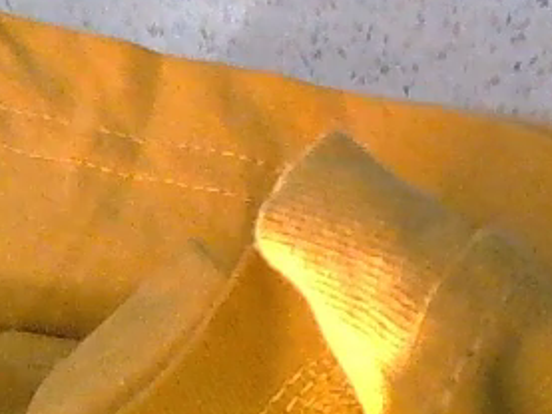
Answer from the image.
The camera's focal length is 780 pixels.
### What's the distance to the spot at [523, 403] from the camera position?
0.064m.

### camera distance: the spot at [276, 62] less than the spot at [497, 12]?
No.

### Does the spot at [230, 4] sit beyond the 0.2m mark from the camera?
Yes.

### Which object has the greater depth, the spot at [252, 28] or the spot at [493, 114]?
The spot at [252, 28].

### Distance of the spot at [385, 62] from the lens?
0.273m.

